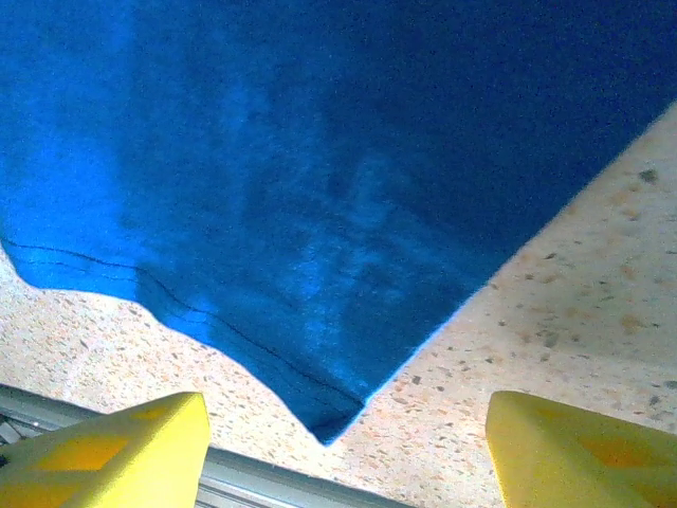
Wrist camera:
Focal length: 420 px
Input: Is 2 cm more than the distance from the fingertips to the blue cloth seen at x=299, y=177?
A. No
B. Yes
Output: A
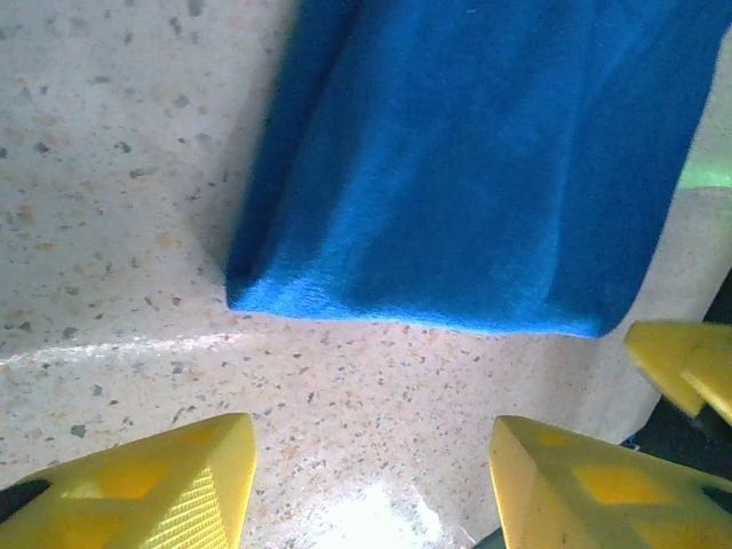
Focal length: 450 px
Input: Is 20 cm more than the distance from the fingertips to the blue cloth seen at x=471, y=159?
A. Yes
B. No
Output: A
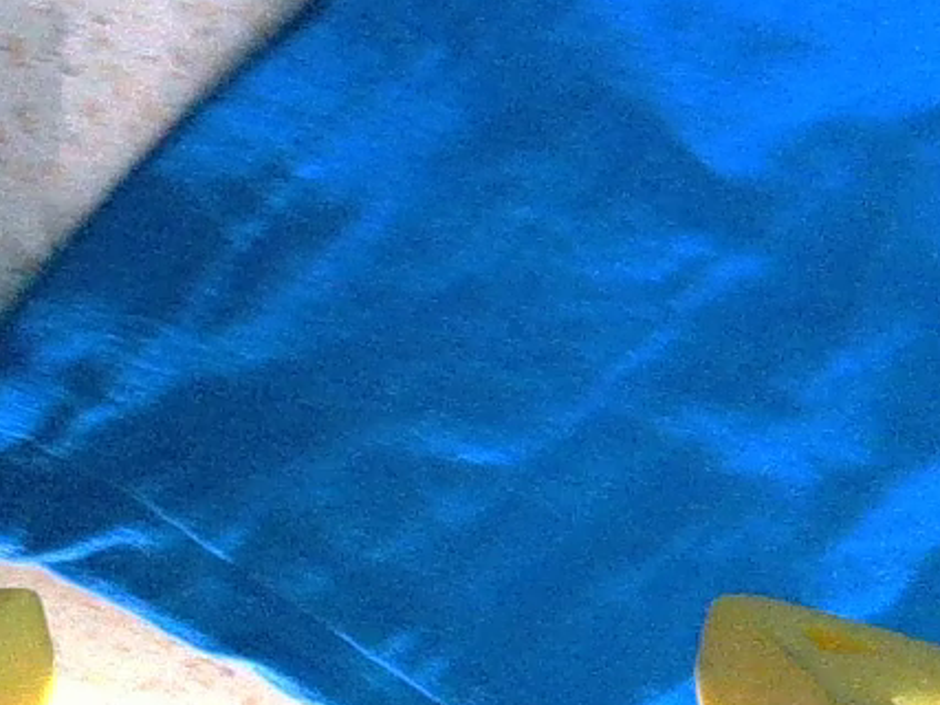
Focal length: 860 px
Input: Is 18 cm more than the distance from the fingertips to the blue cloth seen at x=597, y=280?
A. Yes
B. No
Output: A
